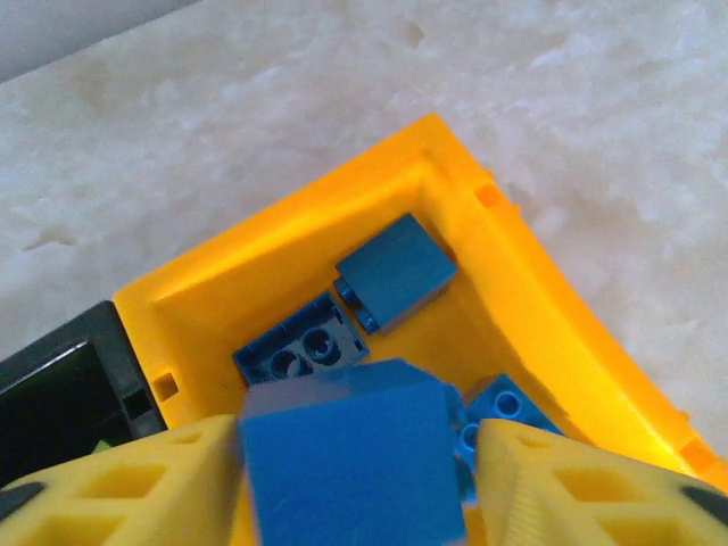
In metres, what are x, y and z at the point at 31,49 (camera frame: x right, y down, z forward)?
(-0.199, -0.139, 0.271)

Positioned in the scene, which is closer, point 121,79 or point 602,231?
point 602,231

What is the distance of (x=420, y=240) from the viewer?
0.181 meters

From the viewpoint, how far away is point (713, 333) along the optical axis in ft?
0.638

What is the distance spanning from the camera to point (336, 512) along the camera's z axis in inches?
3.04

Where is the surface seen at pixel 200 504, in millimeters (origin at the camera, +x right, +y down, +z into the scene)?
(-24, 36, 70)

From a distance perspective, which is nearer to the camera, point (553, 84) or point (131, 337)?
point (131, 337)

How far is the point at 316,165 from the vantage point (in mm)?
233

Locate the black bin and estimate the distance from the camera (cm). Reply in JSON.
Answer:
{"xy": [58, 391], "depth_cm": 15.1}

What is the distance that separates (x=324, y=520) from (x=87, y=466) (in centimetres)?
3.9

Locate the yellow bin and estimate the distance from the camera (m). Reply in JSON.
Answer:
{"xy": [534, 308], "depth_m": 0.139}

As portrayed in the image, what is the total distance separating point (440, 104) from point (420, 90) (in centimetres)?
1.4

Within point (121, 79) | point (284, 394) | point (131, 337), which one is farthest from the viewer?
point (121, 79)

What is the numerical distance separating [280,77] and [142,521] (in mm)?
242

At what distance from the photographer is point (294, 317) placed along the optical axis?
18.5 centimetres

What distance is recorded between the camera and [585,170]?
220 millimetres

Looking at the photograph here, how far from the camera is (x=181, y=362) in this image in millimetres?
134

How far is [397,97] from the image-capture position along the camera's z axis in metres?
0.240

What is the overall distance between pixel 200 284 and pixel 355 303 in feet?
0.218
